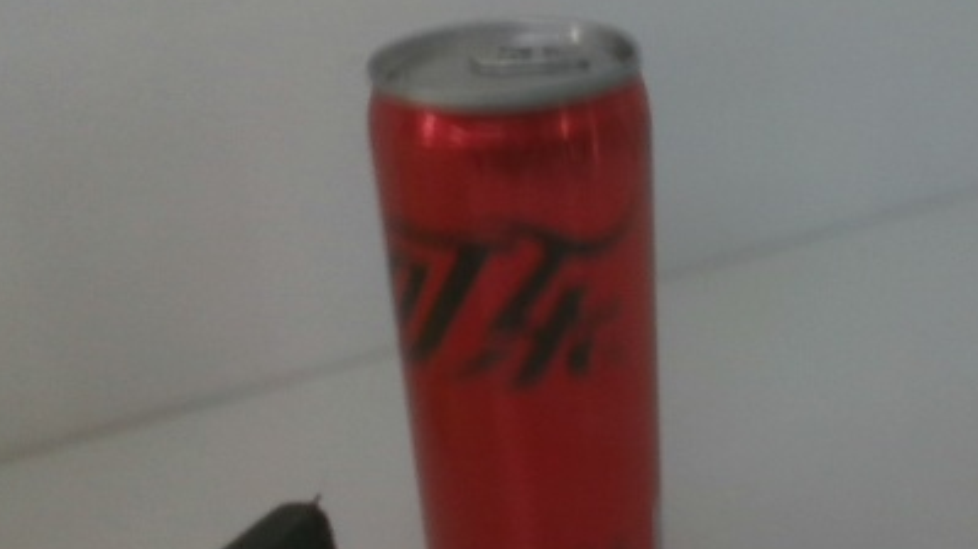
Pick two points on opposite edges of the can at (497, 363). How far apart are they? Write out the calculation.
Real span ≈ 5.3 cm
Opposite edges: (406, 374), (652, 347)
Span in the image = √((652 − 406)² + (374 − 347)²) = 247 px
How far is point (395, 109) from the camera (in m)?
0.20
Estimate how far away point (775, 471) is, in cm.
35.4
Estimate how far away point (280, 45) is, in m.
0.35
